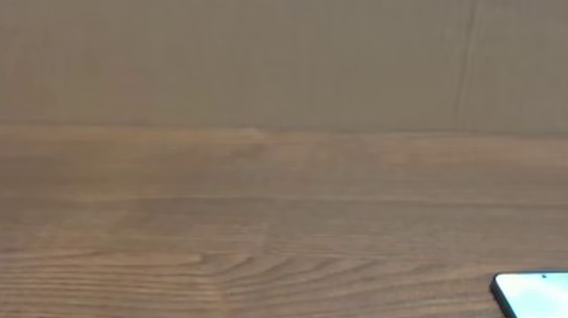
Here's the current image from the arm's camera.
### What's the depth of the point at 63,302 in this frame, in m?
That's 0.351m.

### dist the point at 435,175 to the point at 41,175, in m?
approx 0.393m

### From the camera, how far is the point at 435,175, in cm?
I'd estimate 51.9cm.

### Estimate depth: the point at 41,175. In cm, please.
The point at 41,175 sits about 52.1cm away.

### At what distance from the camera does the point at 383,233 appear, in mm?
428mm, roughly.

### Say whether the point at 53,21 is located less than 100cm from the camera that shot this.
Yes.

